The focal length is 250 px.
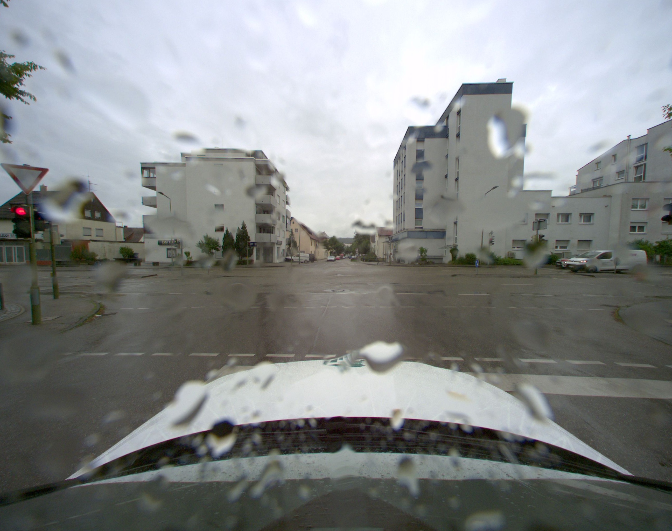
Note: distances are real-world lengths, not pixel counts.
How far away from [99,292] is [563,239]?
45283 mm

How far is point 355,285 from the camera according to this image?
15.3m

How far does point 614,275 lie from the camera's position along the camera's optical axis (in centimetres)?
1803

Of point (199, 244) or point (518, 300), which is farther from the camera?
point (199, 244)

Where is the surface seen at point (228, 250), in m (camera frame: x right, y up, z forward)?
(-14.28, 1.67, 31.98)

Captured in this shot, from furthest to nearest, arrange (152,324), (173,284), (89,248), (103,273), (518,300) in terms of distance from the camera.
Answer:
(89,248) > (103,273) > (173,284) > (518,300) > (152,324)

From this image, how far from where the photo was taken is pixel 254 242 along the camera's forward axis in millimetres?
35351

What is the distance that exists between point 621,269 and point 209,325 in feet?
96.7

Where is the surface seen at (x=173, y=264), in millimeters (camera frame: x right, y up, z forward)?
(-20900, -93, 31457)

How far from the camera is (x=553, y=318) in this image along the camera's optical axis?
711cm

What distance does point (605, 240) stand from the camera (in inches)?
1223

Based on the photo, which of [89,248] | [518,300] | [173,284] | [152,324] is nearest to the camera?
[152,324]

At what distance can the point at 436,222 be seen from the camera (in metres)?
36.7

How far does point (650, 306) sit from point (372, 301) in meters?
9.35

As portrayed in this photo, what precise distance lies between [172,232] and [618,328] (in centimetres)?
4535

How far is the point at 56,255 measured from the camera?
3283 centimetres

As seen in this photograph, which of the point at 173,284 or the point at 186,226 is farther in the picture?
the point at 186,226

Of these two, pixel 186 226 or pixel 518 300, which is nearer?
pixel 518 300

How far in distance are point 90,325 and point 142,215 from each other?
39.2 metres

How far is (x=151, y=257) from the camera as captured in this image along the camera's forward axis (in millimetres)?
35300

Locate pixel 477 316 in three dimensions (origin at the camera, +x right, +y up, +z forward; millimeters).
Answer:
(3923, -1486, 7204)

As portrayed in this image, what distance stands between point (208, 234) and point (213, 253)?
4008mm

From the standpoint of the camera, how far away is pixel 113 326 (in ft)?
21.9
